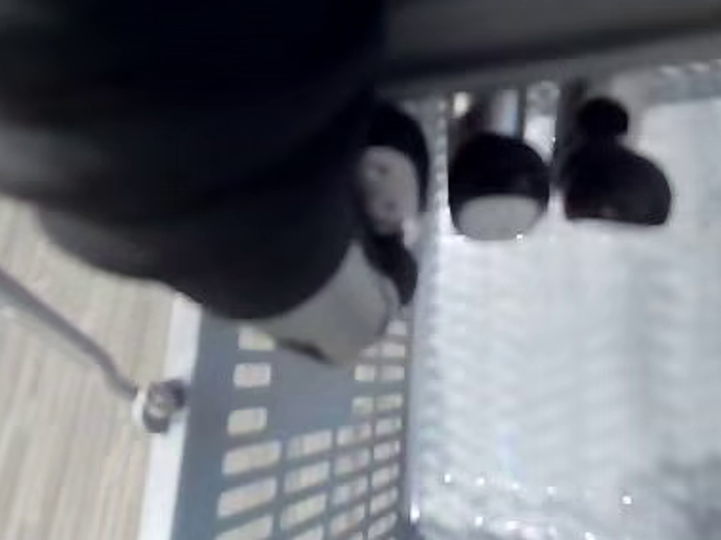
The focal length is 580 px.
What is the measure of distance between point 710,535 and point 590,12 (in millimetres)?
294

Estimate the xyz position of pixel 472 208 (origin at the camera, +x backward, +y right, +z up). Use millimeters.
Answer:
(-106, 21, 11)

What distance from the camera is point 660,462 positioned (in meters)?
0.277

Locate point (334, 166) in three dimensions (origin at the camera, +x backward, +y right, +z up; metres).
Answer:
(-0.062, -0.003, 0.011)

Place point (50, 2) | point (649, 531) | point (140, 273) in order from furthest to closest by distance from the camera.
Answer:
point (649, 531) > point (140, 273) > point (50, 2)

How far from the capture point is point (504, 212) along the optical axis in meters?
0.106

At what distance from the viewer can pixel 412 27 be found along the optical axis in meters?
0.056

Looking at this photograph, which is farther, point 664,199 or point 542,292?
point 542,292

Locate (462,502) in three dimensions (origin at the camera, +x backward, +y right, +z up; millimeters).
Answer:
(-314, 55, -124)

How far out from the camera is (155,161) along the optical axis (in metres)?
0.051

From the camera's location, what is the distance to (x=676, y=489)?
27.3 cm

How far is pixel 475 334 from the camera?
0.322 m

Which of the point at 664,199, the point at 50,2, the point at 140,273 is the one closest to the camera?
the point at 50,2

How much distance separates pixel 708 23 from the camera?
4.8 cm

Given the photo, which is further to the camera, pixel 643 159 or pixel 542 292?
pixel 542 292

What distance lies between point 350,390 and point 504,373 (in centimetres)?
9.4

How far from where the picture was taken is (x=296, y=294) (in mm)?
76

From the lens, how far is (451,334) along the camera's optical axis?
32.8cm

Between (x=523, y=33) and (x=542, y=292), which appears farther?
(x=542, y=292)

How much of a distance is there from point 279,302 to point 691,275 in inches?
10.61

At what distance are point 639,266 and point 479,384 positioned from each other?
10.5 cm

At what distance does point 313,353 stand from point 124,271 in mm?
48
